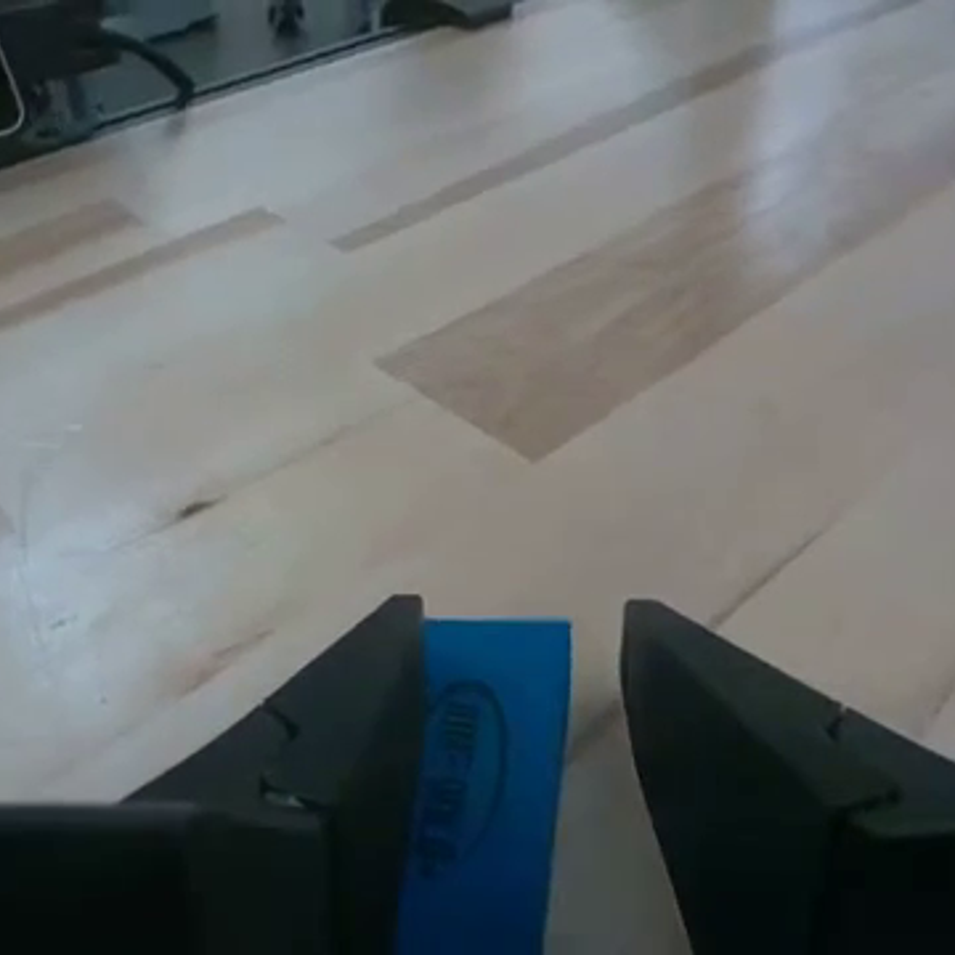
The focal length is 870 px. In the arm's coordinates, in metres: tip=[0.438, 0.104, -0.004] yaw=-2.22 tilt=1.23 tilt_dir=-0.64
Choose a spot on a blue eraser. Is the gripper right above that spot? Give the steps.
Blue eraser: pixel (497, 661)
Where the gripper would land: (526, 633)
Offset right in the picture ≈ -0.004 m
Offset up in the picture ≈ -0.004 m
Picture right, in the arm's axes = (cos(yaw), sin(yaw)) = (cos(-2.22), sin(-2.22)) = (-0.605, -0.797)
Picture up, in the arm's axes = (-sin(yaw), cos(yaw)) = (0.797, -0.605)
Move = offset right × picture right + offset up × picture up = -0.004 × (-0.605, -0.797) + (-0.004) × (0.797, -0.605) = (-0.001, 0.006) m
Goal = tip + move = (0.438, 0.104) + (-0.001, 0.006) = (0.437, 0.110) m
Distance to move = √((-0.001)² + 0.006²) = 0.006 m
Lined up (within 0.02 m)? 0.006 < 0.02, so yes
